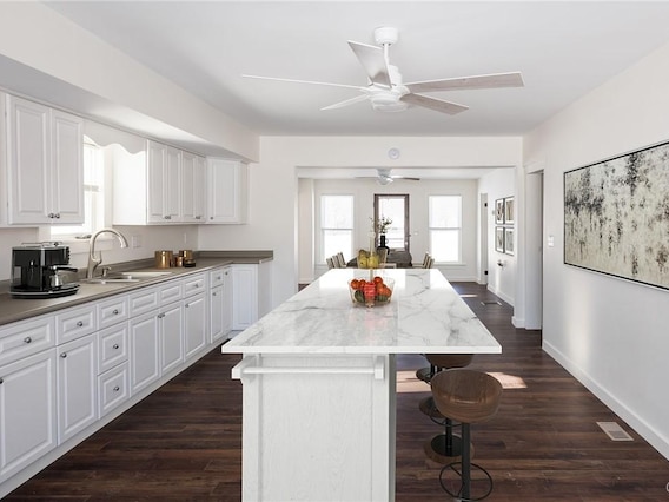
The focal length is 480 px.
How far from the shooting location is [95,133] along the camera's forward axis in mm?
3558

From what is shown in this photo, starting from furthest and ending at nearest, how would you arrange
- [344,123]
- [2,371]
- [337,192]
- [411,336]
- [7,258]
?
[337,192], [344,123], [7,258], [2,371], [411,336]

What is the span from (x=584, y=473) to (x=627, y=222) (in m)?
1.71

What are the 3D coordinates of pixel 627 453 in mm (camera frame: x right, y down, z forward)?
(1769, 1221, 2882)

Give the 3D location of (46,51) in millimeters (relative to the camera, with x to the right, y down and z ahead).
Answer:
(-1487, -1031, 2478)

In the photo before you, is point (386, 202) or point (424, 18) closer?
point (424, 18)

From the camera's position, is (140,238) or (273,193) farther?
(273,193)

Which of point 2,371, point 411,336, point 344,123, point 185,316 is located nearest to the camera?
point 411,336

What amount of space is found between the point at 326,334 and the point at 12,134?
7.03 ft

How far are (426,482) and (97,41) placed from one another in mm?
3153

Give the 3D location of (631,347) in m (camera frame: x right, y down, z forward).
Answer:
(2.06, 0.66, 3.30)

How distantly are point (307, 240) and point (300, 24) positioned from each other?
781 cm

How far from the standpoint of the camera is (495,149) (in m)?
5.95

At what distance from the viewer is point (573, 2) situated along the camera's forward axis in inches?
94.7

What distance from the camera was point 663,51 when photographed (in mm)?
2924

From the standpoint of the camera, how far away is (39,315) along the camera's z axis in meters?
2.53

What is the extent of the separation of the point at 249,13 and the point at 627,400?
138 inches

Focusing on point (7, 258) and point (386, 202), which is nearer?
point (7, 258)

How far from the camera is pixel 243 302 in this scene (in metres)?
5.58

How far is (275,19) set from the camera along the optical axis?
2.64 meters

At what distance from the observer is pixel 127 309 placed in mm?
3386

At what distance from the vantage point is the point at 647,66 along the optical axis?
3.11m

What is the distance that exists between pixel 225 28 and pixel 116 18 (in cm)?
59
